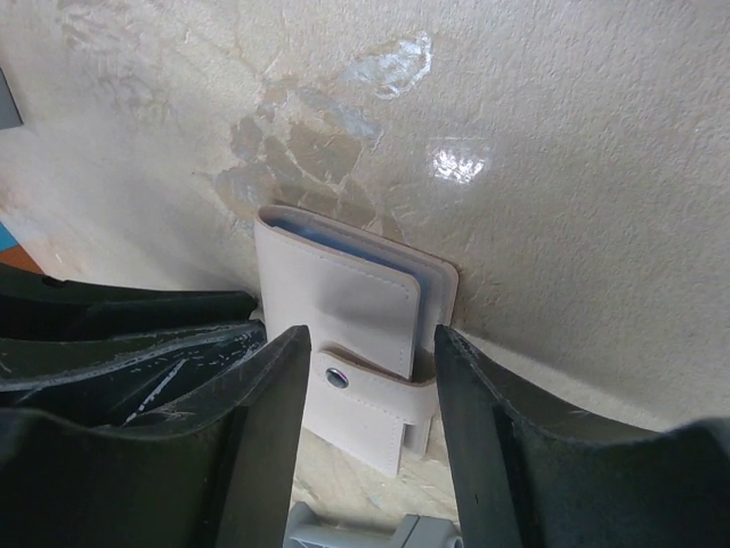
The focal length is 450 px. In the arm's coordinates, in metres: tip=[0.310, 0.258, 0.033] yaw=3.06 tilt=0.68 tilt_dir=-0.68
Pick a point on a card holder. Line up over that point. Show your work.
Card holder: at (371, 296)
Where the gripper would land: (373, 331)
Error right in the image: about -0.001 m
Error up in the image: about 0.014 m
Image right, in the arm's axes = (cos(yaw), sin(yaw)) = (cos(3.06), sin(3.06)) = (-0.997, 0.082)
Image up, in the arm's axes = (-sin(yaw), cos(yaw)) = (-0.082, -0.997)
Move = error right * image right + error up * image up = -0.001 * (-0.997, 0.082) + 0.014 * (-0.082, -0.997) = (0.000, -0.014) m
Goal = tip + move = (0.310, 0.258) + (0.000, -0.014) = (0.310, 0.244) m
Length of the move = sqrt(0.000^2 + (-0.014)^2) = 0.014 m
Lined up to begin with (within 0.02 m)? 0.014 < 0.02, so yes
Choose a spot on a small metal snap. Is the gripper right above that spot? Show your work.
Small metal snap: at (335, 377)
Where the gripper would land: (373, 331)
Error right in the image: about -0.017 m
Error up in the image: about -0.028 m
Image right, in the arm's axes = (cos(yaw), sin(yaw)) = (cos(3.06), sin(3.06)) = (-0.997, 0.082)
Image up, in the arm's axes = (-sin(yaw), cos(yaw)) = (-0.082, -0.997)
Move = error right * image right + error up * image up = -0.017 * (-0.997, 0.082) + (-0.028) * (-0.082, -0.997) = (0.019, 0.027) m
Goal = tip + move = (0.310, 0.258) + (0.019, 0.027) = (0.329, 0.285) m
Length of the move = sqrt(0.019^2 + 0.027^2) = 0.033 m
Lined up (within 0.02 m)? 0.033 >= 0.02, so no
